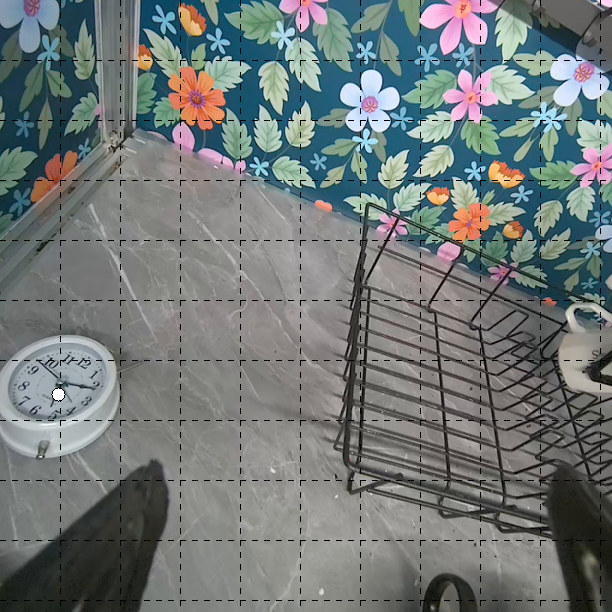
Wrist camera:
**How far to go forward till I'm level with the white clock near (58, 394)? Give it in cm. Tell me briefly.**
18.6 centimeters along the approach axis.

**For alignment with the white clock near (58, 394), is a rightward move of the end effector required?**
no

